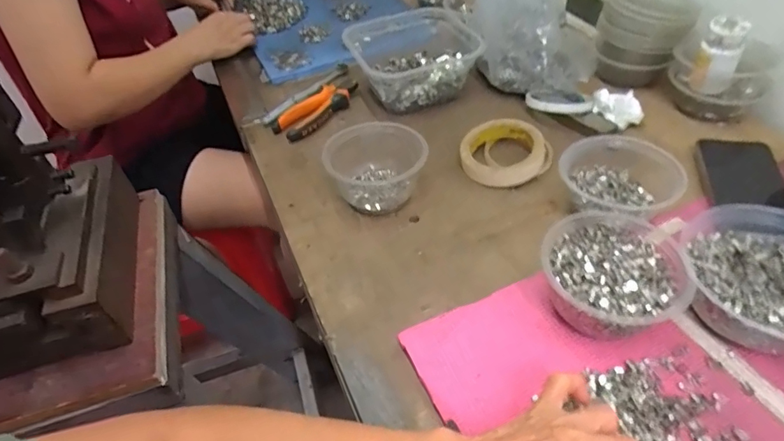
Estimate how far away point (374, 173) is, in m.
0.531
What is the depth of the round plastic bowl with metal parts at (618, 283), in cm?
42.9
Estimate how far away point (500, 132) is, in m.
0.585
